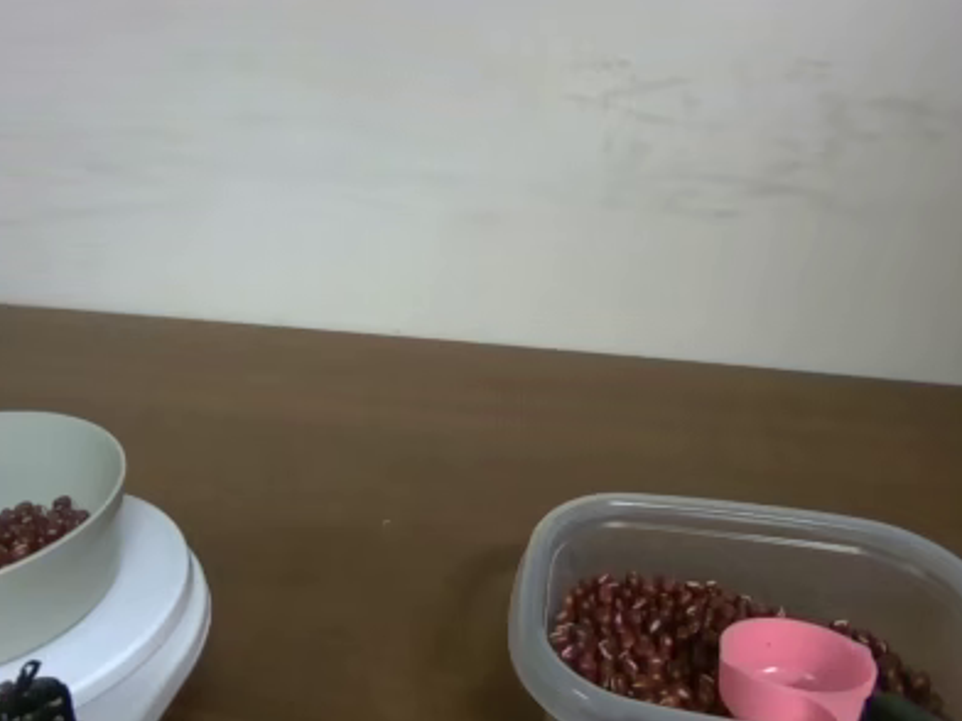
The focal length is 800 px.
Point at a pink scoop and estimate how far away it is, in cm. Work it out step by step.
Pixel: (808, 702)
Edges: (720, 663), (873, 684)
Size in the image = √((873 − 720)² + (684 − 663)²) = 154 px
Actual size ≈ 4.4 cm
Depth = focal length × actual size ÷ size in the image = 800 × 4.4 ÷ 154 = 22.9 cm
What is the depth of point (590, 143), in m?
0.549
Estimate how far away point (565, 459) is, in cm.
48.1
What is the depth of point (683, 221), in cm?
56.4
